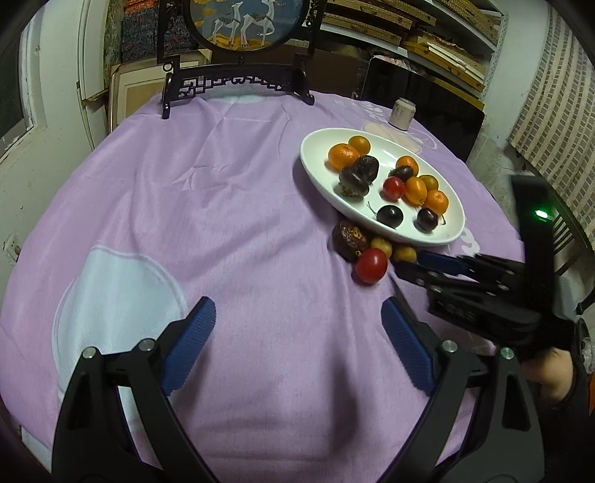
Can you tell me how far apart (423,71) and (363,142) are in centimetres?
140.2

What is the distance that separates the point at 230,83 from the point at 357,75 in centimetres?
93.3

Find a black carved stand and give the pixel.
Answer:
(242,22)

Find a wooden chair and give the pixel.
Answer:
(569,226)

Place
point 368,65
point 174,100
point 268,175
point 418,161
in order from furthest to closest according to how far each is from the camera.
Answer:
point 368,65
point 174,100
point 418,161
point 268,175

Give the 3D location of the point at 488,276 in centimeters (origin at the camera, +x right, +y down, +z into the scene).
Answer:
(17.9, 3.8, 15.6)

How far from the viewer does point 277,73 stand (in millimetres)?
504

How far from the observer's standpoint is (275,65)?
0.478m

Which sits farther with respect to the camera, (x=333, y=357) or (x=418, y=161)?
(x=418, y=161)

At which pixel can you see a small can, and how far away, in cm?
(402, 113), 53.7 cm

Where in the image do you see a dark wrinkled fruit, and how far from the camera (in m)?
(347, 239), 0.207 m

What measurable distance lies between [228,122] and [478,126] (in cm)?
172.3

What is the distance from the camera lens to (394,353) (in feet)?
0.519

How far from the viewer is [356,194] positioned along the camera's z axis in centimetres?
26.0

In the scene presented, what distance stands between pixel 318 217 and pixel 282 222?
0.042 metres

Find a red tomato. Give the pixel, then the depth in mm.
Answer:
(369, 266), 192 mm

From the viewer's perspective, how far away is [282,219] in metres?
0.235

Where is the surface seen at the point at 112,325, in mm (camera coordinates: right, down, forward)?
(-141, 68, 121)

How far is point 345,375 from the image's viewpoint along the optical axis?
142 millimetres

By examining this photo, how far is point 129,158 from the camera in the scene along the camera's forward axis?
26.2 cm

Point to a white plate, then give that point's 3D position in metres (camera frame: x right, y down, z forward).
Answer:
[323, 163], at (0.037, -0.102, 0.311)

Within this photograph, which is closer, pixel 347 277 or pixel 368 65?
pixel 347 277

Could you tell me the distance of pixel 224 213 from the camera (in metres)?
0.223
